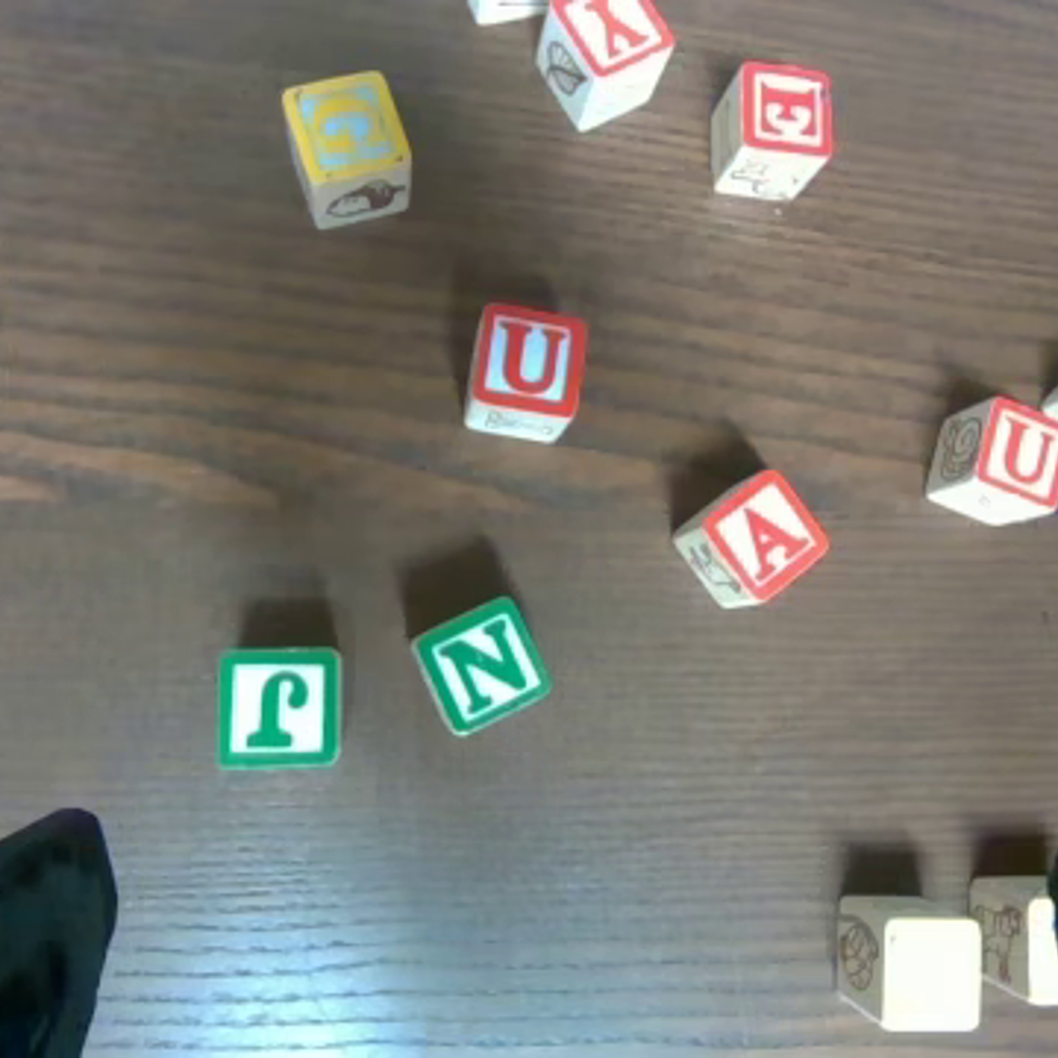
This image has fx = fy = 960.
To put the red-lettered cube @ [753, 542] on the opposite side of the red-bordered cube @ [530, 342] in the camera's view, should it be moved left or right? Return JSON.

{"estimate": "left"}

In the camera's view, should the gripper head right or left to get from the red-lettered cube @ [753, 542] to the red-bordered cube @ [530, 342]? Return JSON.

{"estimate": "left"}

